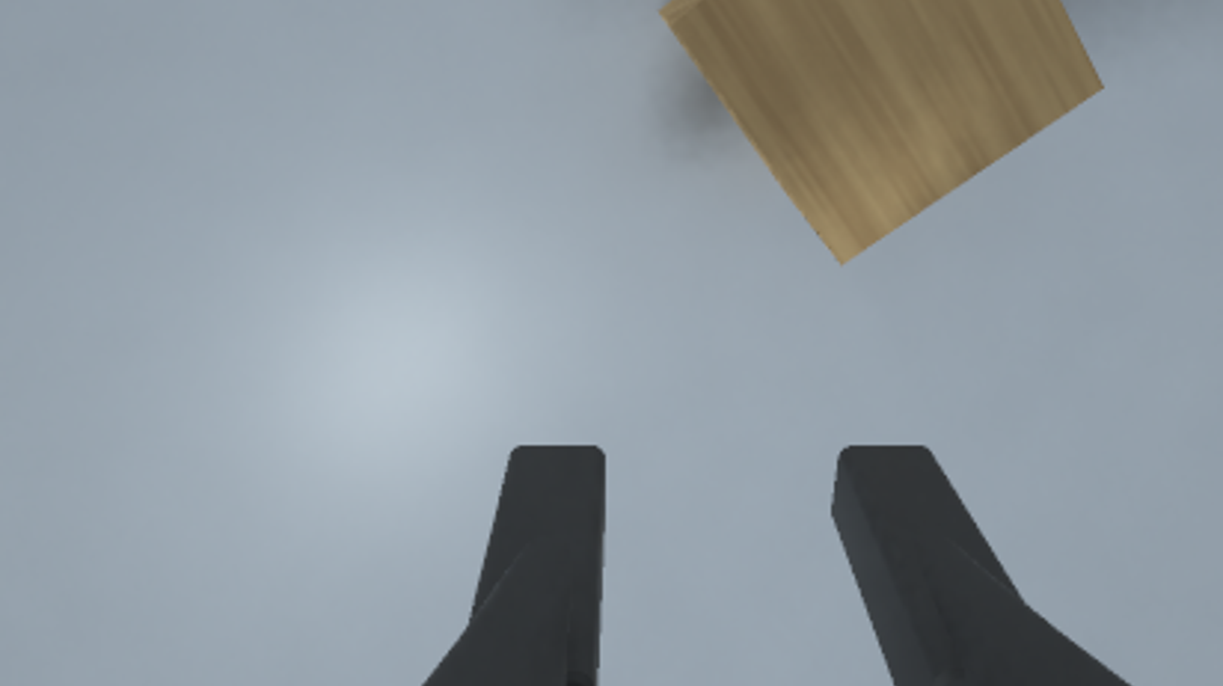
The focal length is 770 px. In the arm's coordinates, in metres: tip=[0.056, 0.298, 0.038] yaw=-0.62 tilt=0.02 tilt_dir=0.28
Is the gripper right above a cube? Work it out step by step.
Cube: pixel (886, 34)
Spot straight below the gripper: (681, 287)
Error right in the image ≈ 0.019 m
Error up in the image ≈ 0.044 m
Image right, in the arm's axes = (cos(yaw), sin(yaw)) = (cos(-0.62), sin(-0.62)) = (0.814, -0.581)
Image up, in the arm's axes = (-sin(yaw), cos(yaw)) = (0.581, 0.814)
Move = error right × image right + error up × image up = 0.019 × (0.814, -0.581) + 0.044 × (0.581, 0.814) = (0.041, 0.025) m
Target = tip + move = (0.056, 0.298) + (0.041, 0.025) = (0.097, 0.323) m
Distance to move = √(0.041² + 0.025²) = 0.048 m
Lined up (within 0.02 m)? 0.048 ≥ 0.02, so no
